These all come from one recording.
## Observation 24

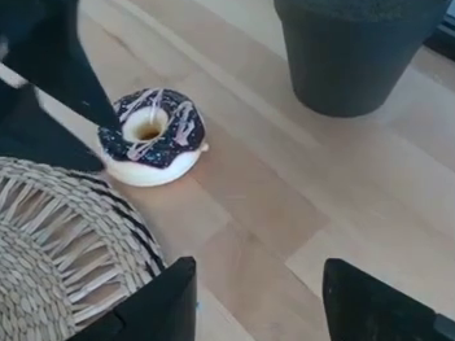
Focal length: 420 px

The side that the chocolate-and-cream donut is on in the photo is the left.
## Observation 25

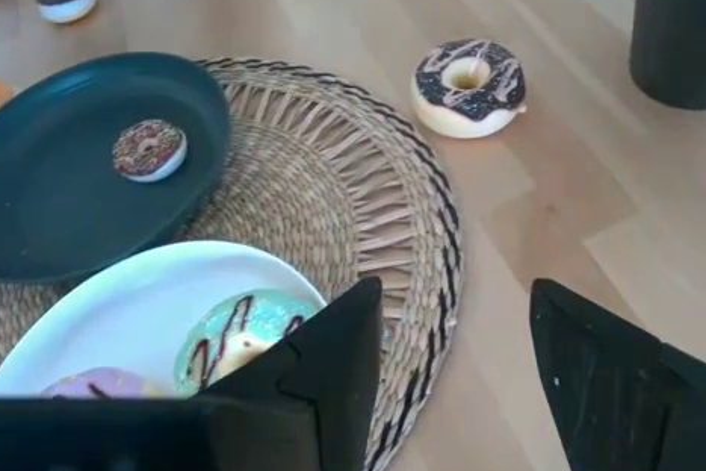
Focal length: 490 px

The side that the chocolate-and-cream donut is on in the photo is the right.
